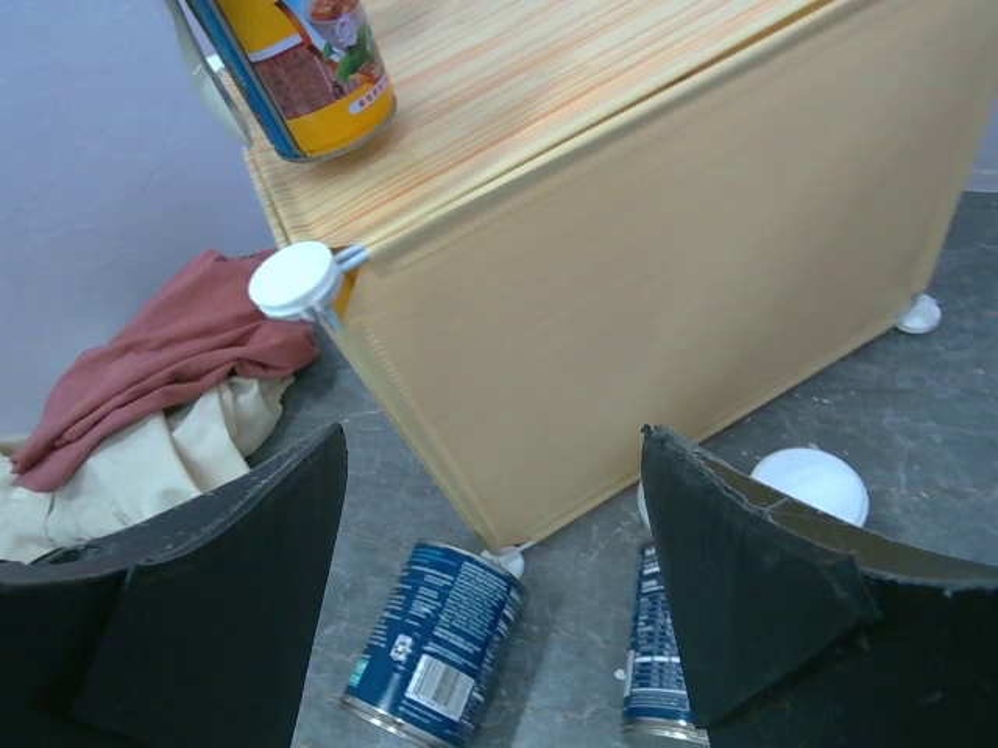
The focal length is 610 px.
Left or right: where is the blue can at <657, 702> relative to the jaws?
right

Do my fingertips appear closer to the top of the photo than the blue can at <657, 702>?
yes

